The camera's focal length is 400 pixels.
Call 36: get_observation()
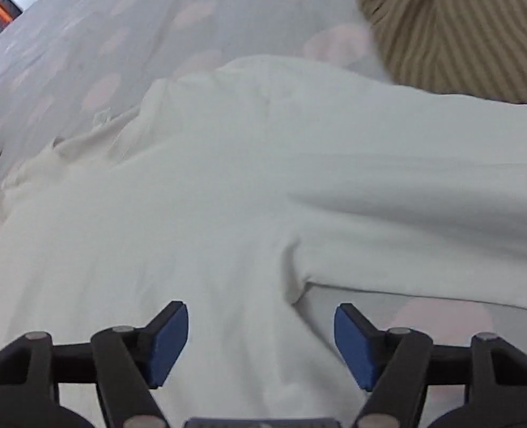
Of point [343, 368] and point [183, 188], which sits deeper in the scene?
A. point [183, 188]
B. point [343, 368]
A

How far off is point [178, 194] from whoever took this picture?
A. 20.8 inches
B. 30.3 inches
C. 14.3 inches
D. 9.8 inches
C

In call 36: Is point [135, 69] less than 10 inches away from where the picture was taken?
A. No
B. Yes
A

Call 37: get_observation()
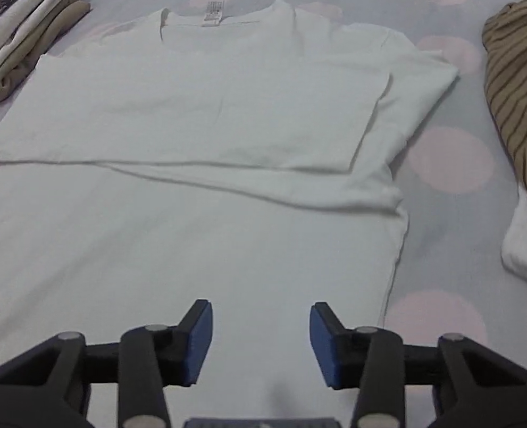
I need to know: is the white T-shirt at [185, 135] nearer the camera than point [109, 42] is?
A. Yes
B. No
A

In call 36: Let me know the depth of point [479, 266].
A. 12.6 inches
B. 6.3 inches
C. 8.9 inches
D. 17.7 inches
C

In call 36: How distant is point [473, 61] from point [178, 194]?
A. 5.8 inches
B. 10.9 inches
B

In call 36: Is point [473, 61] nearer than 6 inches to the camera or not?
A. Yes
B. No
B

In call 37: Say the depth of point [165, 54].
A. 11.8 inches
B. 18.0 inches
B

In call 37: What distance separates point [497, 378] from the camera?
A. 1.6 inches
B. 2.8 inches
B

